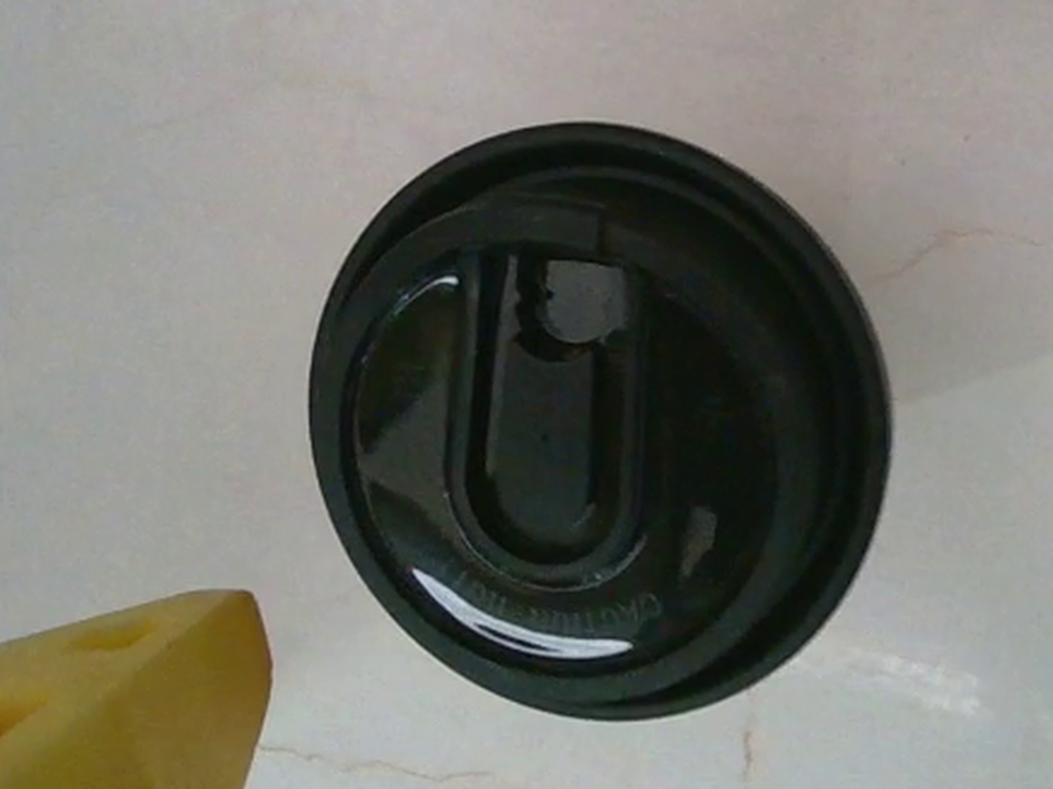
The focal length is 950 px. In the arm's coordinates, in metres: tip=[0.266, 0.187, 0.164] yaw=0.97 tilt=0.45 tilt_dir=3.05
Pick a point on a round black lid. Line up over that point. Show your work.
Round black lid: pixel (602, 418)
Spot straight below the gripper: (726, 547)
Error right in the picture ~ -0.017 m
Error up in the picture ~ 0.016 m
Picture right, in the arm's axes = (cos(yaw), sin(yaw)) = (cos(0.97), sin(0.97)) = (0.565, 0.825)
Picture up, in the arm's axes = (-sin(yaw), cos(yaw)) = (-0.825, 0.565)
Move = error right * picture right + error up * picture up = -0.017 * (0.565, 0.825) + 0.016 * (-0.825, 0.565) = (-0.023, -0.005) m
Goal = tip + move = (0.266, 0.187) + (-0.023, -0.005) = (0.243, 0.182) m
Length of the move = sqrt((-0.023)**2 + (-0.005)**2) = 0.024 m
Already lined up (within 0.02 m)? 0.024 >= 0.02, so no
